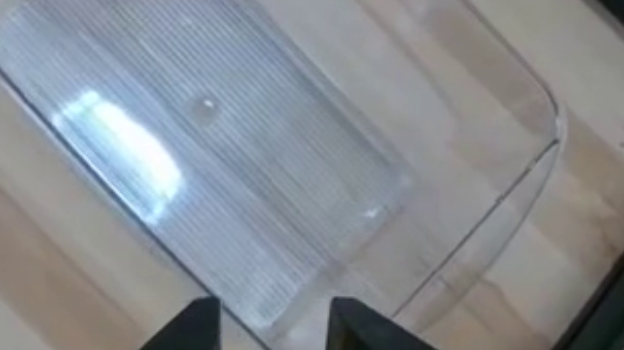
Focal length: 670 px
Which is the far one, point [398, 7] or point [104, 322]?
Point [398, 7].
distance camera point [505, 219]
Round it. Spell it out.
Thirty-eight centimetres.
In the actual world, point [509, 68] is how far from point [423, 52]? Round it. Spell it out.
Five centimetres.
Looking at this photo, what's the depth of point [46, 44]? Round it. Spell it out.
Thirty-two centimetres.
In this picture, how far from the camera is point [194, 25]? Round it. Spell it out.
Thirty-five centimetres.
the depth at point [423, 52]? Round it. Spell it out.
Thirty-nine centimetres.
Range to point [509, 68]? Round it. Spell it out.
Forty centimetres.
